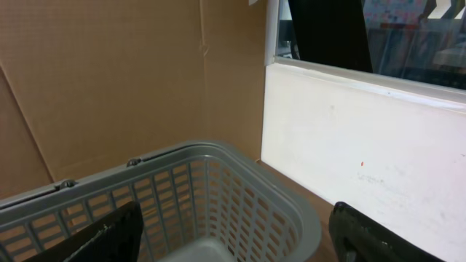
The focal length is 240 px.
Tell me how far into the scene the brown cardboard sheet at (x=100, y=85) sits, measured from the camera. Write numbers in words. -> Forty-seven centimetres.
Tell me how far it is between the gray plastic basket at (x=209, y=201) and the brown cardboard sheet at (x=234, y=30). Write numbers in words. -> Forty-three centimetres.
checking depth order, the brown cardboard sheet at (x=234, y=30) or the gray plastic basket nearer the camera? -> The gray plastic basket.
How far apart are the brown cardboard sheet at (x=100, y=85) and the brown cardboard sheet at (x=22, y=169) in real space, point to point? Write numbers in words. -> Twenty-one centimetres.
